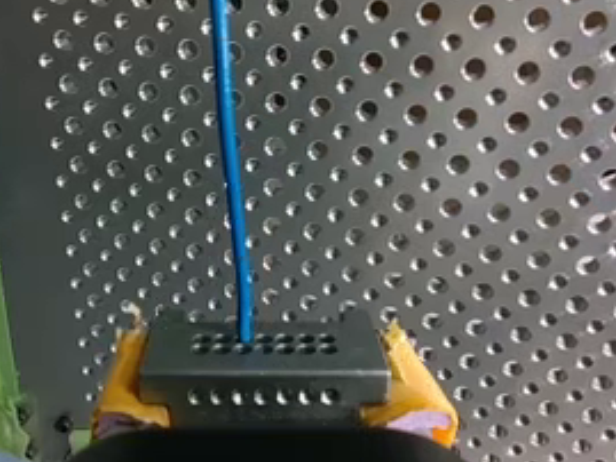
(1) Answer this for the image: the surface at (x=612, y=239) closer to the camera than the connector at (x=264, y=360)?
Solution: No
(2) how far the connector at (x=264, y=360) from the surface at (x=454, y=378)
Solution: Approximately 25.3 centimeters.
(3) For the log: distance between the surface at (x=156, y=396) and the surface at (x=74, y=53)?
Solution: They're about 24.2 centimeters apart.
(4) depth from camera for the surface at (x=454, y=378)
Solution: Looks like 35.0 centimeters.
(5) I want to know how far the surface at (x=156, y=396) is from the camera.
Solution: 11.2 centimeters, roughly.
